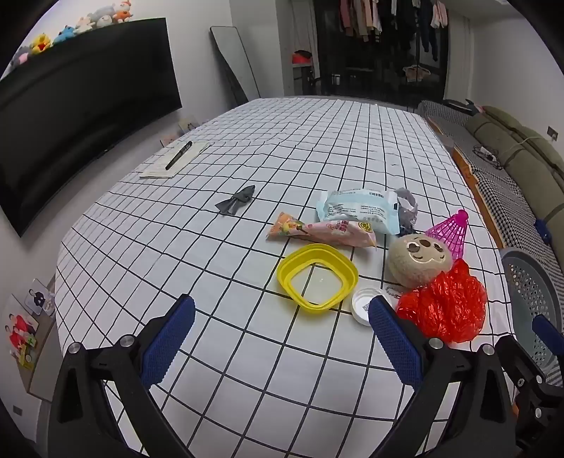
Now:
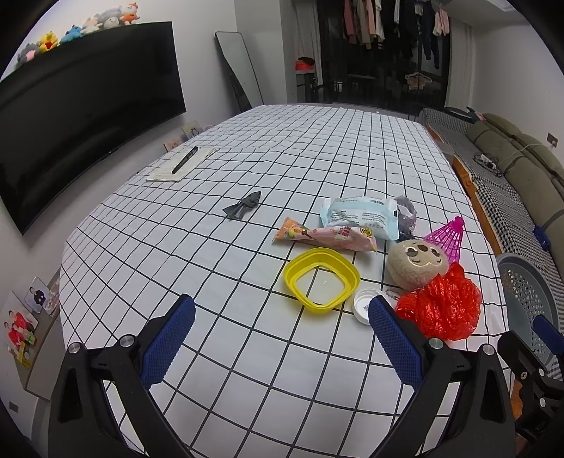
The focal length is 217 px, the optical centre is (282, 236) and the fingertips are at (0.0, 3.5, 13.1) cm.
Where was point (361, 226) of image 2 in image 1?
[360, 220]
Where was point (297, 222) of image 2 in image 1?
[292, 217]
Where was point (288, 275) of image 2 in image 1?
[282, 273]
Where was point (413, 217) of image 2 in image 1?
[414, 210]
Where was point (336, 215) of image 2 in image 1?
[333, 209]
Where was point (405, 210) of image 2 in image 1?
[406, 202]
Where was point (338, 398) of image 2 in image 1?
[336, 403]
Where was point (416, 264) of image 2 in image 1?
[419, 261]
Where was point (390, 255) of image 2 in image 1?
[391, 251]
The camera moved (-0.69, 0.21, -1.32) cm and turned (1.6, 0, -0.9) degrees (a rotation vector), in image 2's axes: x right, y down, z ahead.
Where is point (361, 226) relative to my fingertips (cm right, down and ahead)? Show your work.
Same point in image 1: (360, 220)
Lens distortion: small
With the camera's turn undone = (360, 220) rotated by (-1.6, 0, 0.9) degrees = (360, 227)
Shift in x = 360 − 361 = -1 px, too small to triangulate
Depth by eye ≈ 25.8 cm
Right of the camera ≈ 9.9 cm
Down from the camera ≈ -1.2 cm
From the fingertips = (right, down, depth) − fingertips = (9.9, -1.2, 25.8) − (0.0, 3.5, 13.1) = (9.9, -4.7, 12.7) cm
Between the fingers? no
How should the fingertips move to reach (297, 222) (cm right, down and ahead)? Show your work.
Same point in image 1: (292, 217)
Lens distortion: small
With the camera's turn undone = (292, 217) rotated by (-1.6, 0, 0.9) degrees = (292, 223)
Shift in x = 292 − 297 = -5 px, too small to triangulate
Depth by eye ≈ 29.0 cm
Right of the camera = (x − centre x) × depth ÷ focal length = (297 − 282) × 29.0 ÷ 217 = 2.0 cm
Down from the camera = (y − centre y) × depth ÷ focal length = (222 − 236) × 29.0 ÷ 217 = -1.9 cm
From the fingertips = (right, down, depth) − fingertips = (2.0, -1.9, 29.0) − (0.0, 3.5, 13.1) = (2.0, -5.4, 15.9) cm
Between the fingers? no
